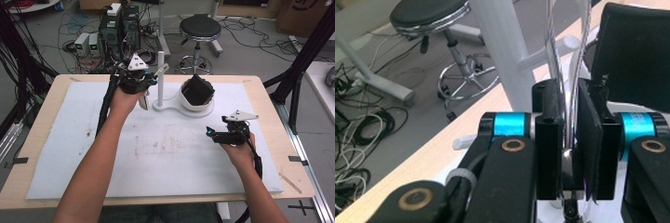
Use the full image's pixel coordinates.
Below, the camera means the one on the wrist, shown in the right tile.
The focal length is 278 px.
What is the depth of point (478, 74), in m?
1.345
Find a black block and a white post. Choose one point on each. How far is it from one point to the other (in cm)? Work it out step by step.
Black block: pixel (645, 56), depth ~ 26.7 cm
White post: pixel (489, 18), depth ~ 14.2 cm
Difference in the image plane ~ 12.6 cm
Depth difference = 26.7 - 14.2 = 12.5 cm
Total distance = sqrt(difference in the image plane**2 + depth difference**2) = sqrt(12.6**2 + 12.5**2) = 17.7 cm
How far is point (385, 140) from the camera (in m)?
1.304
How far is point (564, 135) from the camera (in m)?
0.093
